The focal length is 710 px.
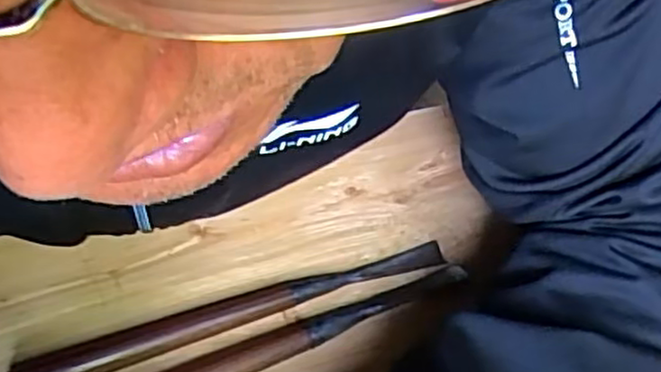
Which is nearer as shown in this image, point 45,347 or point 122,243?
point 45,347

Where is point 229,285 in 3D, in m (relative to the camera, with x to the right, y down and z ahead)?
(-0.060, 0.060, 0.422)

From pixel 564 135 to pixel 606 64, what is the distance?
0.034 meters

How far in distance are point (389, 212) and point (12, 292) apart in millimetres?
237

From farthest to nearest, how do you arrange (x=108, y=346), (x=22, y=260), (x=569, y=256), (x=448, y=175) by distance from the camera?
(x=448, y=175)
(x=22, y=260)
(x=108, y=346)
(x=569, y=256)

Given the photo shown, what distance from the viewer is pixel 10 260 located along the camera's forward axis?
0.428 metres

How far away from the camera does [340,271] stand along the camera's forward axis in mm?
433

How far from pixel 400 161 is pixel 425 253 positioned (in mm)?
78

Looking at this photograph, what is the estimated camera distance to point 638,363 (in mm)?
289

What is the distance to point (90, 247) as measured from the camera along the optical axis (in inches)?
17.21

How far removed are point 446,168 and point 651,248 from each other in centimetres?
19.0

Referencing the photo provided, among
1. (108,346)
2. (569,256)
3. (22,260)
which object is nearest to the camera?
(569,256)

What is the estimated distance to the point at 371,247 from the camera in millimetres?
446

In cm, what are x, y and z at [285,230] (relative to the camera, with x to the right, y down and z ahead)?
(-2.9, 2.9, 45.2)

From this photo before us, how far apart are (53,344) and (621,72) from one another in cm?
32.8

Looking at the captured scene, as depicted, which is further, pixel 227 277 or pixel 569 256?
pixel 227 277

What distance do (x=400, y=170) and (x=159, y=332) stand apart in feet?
0.652

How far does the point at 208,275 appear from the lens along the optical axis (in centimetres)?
42.5

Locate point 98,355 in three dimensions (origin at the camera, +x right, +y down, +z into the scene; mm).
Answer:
(-126, 92, 381)

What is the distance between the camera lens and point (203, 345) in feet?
1.307

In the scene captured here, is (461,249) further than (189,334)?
Yes

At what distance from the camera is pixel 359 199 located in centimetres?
47.1

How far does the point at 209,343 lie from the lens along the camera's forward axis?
1.310ft
